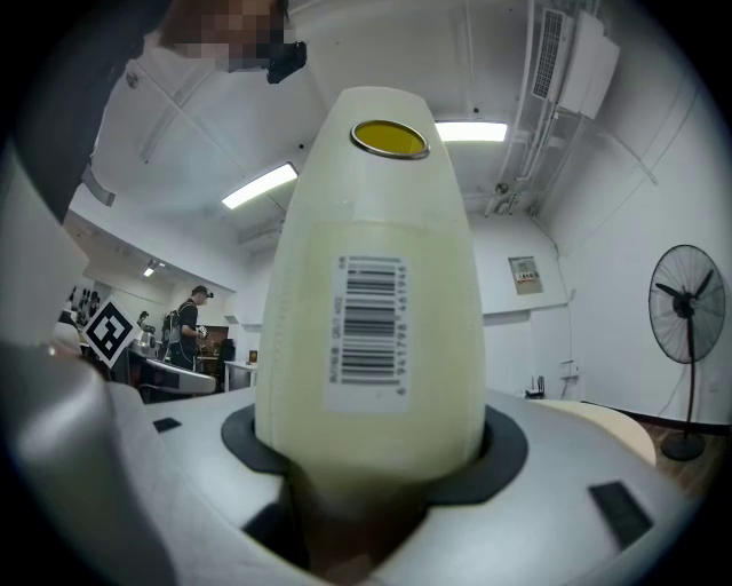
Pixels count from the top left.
pixel (498, 157) z distance from camera = 1.52 meters.
pixel (225, 300) z-depth = 3.22 meters.
pixel (518, 196) distance from lens = 1.87 meters.
